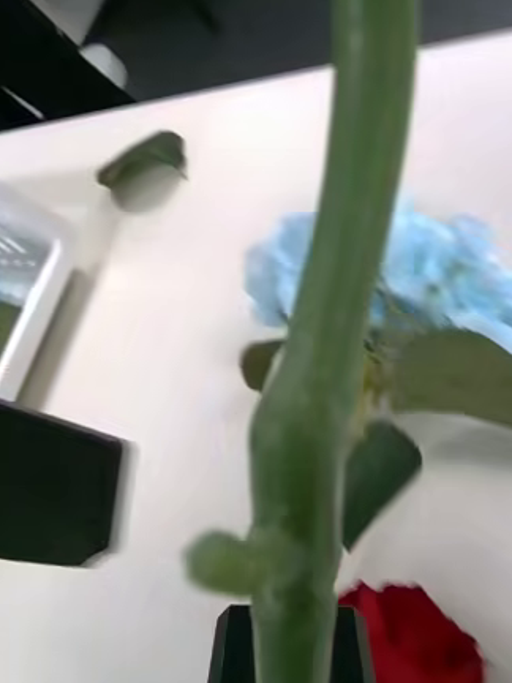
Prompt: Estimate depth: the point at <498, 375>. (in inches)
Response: 9.9

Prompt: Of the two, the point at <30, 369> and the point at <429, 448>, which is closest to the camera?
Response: point at <429, 448>

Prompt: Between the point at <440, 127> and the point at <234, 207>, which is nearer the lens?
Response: point at <440, 127>

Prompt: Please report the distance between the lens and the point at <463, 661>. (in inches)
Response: 10.1

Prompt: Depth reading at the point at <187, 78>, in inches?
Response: 80.0

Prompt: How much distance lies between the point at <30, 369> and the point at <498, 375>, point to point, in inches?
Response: 17.4

